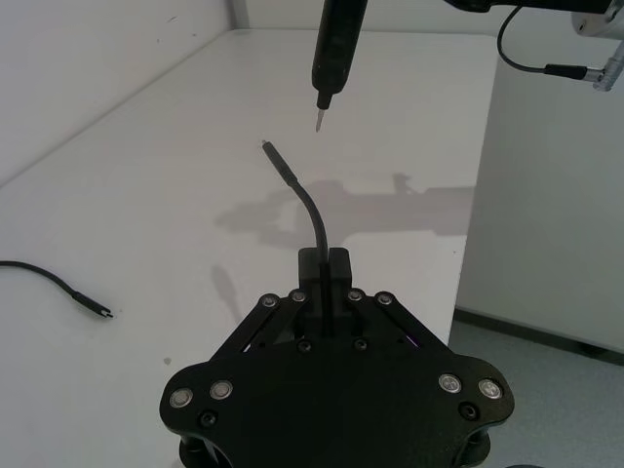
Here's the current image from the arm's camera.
Input: distance from camera to point (583, 245)?
Output: 80.7 centimeters
Input: Depth of point (180, 405) from the viewer?
Output: 10.1 centimeters
Input: Estimate the extra distance from the camera to point (445, 182) compared with point (113, 287).
Output: 7.2 centimeters
